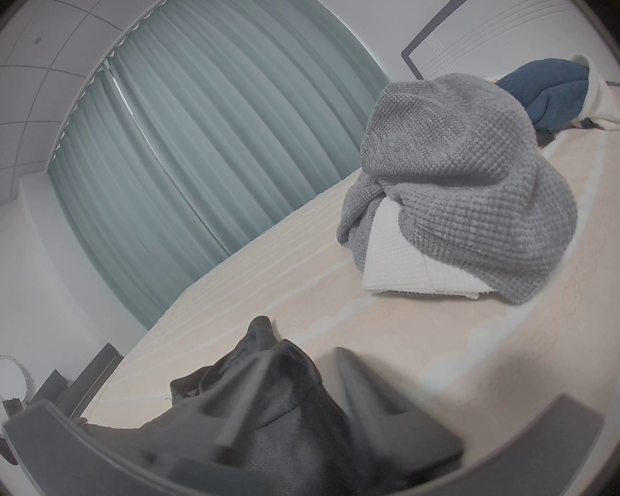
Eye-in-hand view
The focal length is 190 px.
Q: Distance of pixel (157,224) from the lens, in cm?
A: 125.7 cm
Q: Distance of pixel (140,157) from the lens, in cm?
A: 105.3 cm
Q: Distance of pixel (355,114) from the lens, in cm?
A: 112.7 cm
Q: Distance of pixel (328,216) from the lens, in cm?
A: 46.0 cm
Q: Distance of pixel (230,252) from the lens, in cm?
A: 133.7 cm
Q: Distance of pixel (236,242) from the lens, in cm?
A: 131.9 cm
